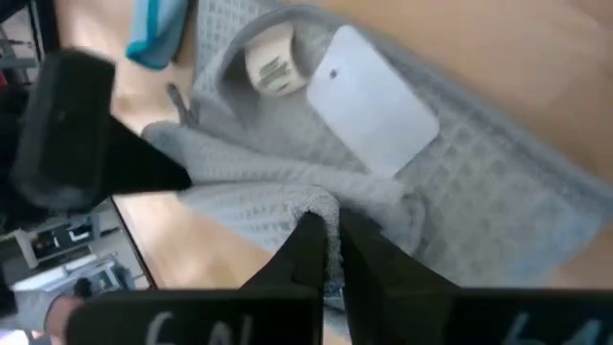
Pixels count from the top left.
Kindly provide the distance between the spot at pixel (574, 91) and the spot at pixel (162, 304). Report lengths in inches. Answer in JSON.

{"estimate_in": 4.2}

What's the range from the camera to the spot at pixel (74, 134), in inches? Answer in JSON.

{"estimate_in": 5.0}

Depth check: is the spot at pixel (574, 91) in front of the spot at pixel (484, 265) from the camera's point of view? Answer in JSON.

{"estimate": true}

